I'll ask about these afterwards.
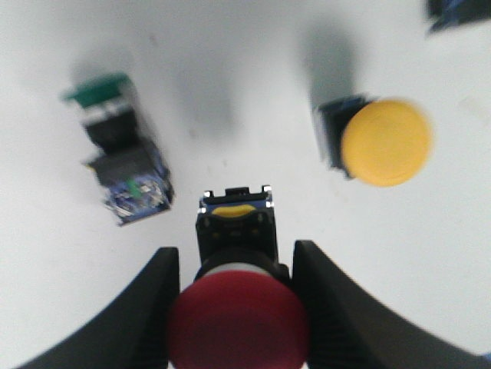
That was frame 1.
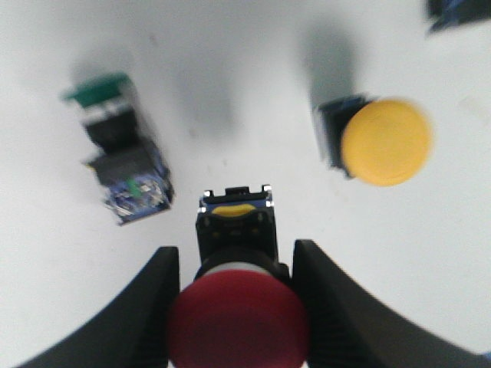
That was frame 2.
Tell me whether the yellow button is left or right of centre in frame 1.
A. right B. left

A

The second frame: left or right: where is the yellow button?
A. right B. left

A

